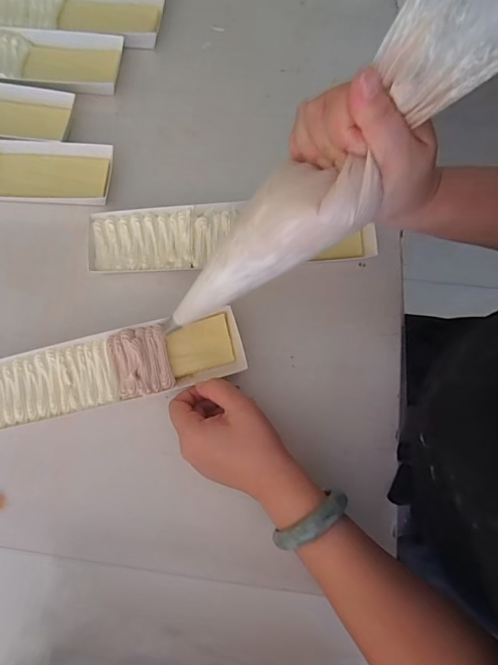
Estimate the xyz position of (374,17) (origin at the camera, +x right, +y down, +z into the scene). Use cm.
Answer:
(14.5, -39.9, 59.1)

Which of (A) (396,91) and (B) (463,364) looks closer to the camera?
(A) (396,91)

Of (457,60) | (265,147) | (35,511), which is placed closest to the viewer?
(457,60)

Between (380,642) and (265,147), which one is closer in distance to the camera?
(380,642)

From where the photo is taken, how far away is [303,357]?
0.47 metres

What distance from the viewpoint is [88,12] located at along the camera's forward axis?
51.5 centimetres

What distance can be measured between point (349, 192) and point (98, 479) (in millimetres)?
352

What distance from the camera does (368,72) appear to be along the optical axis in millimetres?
251

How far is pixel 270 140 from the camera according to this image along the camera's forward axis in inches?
20.39

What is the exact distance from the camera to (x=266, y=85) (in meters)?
0.54

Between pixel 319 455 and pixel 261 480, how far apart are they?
0.328ft

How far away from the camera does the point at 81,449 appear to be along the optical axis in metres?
0.43

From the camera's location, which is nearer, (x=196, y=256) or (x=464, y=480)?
(x=464, y=480)

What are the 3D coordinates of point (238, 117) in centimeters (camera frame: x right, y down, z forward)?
(-2.2, -26.0, 52.3)

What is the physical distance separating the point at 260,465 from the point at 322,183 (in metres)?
0.22

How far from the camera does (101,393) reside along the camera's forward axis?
40.0 centimetres

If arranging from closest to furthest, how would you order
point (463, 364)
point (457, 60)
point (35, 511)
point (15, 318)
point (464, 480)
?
point (457, 60)
point (464, 480)
point (463, 364)
point (35, 511)
point (15, 318)

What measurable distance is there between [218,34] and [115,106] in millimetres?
165

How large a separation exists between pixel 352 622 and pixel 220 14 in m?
0.67

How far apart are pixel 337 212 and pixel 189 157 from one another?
28.2 cm

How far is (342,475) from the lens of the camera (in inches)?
17.16

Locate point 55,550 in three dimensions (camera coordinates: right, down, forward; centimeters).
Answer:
(-18.7, 20.9, 36.8)

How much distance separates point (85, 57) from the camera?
19.82 inches
